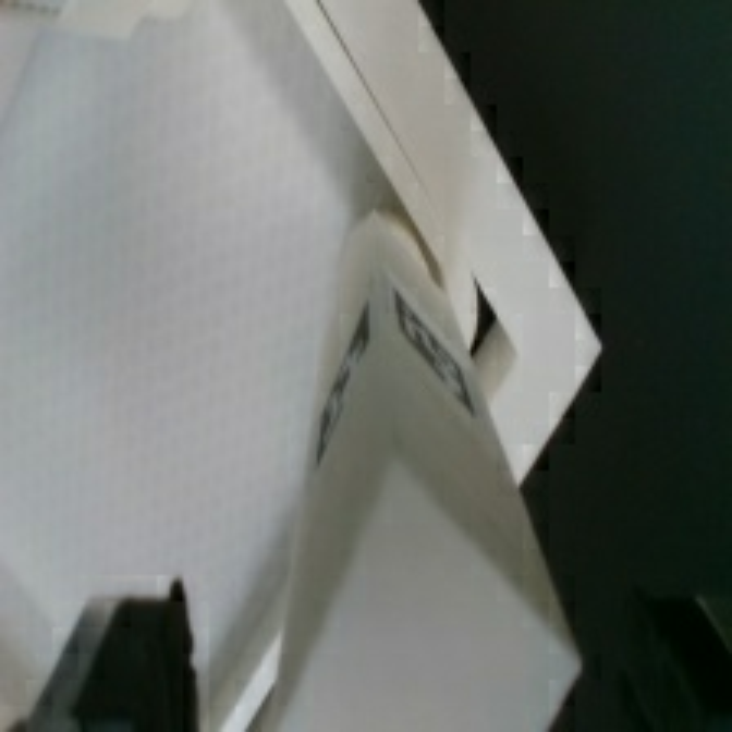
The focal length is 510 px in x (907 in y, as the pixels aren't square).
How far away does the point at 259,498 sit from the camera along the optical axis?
20.7 centimetres

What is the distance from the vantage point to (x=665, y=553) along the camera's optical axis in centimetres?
21.5

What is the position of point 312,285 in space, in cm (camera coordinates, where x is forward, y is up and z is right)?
(19.4, 1.6, -2.2)

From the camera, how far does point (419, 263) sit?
16.5 centimetres

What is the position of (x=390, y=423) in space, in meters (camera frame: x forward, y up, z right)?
(0.067, -0.005, 0.003)

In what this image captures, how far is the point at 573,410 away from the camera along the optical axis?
20.4cm

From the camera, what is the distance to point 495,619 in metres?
0.066

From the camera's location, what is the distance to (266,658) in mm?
199

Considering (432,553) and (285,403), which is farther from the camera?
(285,403)

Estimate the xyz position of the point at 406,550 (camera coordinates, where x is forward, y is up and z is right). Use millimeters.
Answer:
(64, -13, 4)

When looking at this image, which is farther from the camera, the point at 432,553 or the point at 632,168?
the point at 632,168

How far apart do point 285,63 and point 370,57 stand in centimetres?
3.9

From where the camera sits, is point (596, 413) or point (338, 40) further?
point (596, 413)

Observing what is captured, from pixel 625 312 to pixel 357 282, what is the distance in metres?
0.118

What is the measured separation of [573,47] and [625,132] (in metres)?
0.027

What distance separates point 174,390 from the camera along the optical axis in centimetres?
19.9

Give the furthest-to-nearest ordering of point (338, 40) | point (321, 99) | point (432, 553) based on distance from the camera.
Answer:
point (321, 99) > point (338, 40) > point (432, 553)

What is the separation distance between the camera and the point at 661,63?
184 mm

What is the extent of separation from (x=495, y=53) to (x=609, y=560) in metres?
0.125

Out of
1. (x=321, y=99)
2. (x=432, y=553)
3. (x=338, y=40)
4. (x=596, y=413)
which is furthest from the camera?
(x=596, y=413)

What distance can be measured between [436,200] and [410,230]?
0.042 feet

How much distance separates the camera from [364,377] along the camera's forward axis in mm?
90
